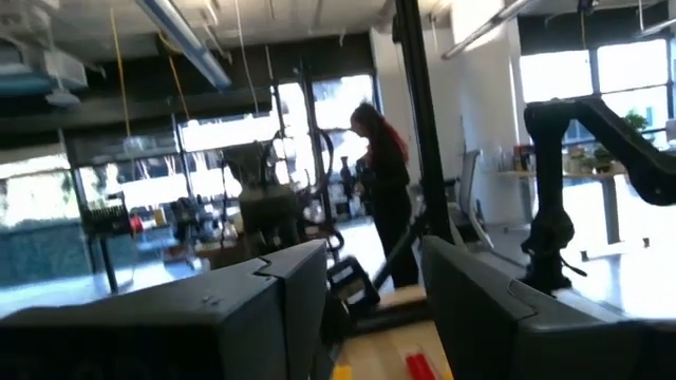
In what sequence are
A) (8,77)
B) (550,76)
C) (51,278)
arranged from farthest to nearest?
1. (550,76)
2. (51,278)
3. (8,77)

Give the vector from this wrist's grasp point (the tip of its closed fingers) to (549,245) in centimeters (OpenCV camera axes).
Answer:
(43.7, 9.3, 62.0)

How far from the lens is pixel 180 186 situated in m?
4.19

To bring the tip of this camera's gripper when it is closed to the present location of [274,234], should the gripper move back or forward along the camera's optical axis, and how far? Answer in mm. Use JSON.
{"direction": "forward", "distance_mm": 235}

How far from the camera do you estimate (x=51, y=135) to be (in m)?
4.02

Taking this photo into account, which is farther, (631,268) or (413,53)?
(631,268)

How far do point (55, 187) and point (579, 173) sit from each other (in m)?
5.63

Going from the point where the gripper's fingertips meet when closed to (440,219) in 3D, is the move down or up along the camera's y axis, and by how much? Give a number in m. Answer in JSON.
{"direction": "down", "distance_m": 0.033}

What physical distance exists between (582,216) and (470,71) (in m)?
2.10

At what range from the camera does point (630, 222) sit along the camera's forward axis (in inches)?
131.07

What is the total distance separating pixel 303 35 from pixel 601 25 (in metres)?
4.00

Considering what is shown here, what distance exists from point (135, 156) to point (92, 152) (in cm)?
49.8

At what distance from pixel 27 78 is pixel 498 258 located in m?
5.32

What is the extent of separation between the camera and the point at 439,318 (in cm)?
8.7

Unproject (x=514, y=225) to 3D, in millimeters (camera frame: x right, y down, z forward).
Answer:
(2101, 388, 4130)

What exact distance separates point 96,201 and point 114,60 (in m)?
1.73

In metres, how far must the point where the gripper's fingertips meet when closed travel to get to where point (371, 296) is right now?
0.22

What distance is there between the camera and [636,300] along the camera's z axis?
2.29 m

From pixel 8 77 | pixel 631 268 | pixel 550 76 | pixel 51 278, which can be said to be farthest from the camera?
pixel 550 76

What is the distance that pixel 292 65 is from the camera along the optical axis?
4.55m

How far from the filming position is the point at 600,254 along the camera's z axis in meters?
3.20

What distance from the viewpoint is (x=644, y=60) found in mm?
4422

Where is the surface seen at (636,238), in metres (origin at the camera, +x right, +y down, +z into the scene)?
(2.875, 0.436, 3.301)

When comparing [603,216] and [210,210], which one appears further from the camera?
[210,210]

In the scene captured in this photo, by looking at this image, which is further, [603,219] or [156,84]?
[156,84]

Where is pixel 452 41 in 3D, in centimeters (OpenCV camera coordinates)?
(139.9, -191.6, 429.4)

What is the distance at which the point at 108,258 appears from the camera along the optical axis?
12.815 feet
